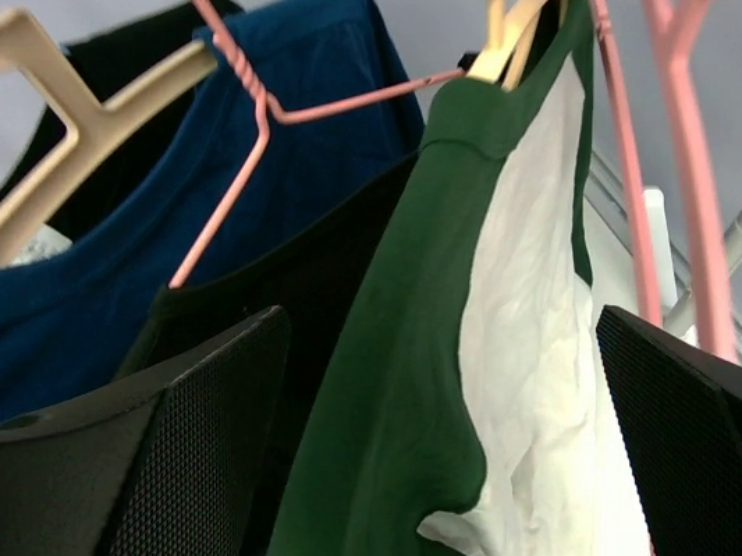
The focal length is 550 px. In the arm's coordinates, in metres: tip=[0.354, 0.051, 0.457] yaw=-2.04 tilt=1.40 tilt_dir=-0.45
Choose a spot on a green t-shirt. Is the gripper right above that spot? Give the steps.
Green t-shirt: at (454, 459)
Going straight down, the gripper lands at: (456, 375)
Error right in the image ≈ -0.003 m
Error up in the image ≈ -0.024 m
Image right, in the arm's axes = (cos(yaw), sin(yaw)) = (cos(-2.04), sin(-2.04)) = (-0.452, -0.892)
Image up, in the arm's axes = (-sin(yaw), cos(yaw)) = (0.892, -0.452)
Move = error right × image right + error up × image up = -0.003 × (-0.452, -0.892) + (-0.024) × (0.892, -0.452) = (-0.020, 0.014) m
Goal = tip + move = (0.354, 0.051) + (-0.020, 0.014) = (0.334, 0.065) m
Length of the move = √((-0.020)² + 0.014²) = 0.024 m
Lined up (within 0.02 m)? 0.024 ≥ 0.02, so no
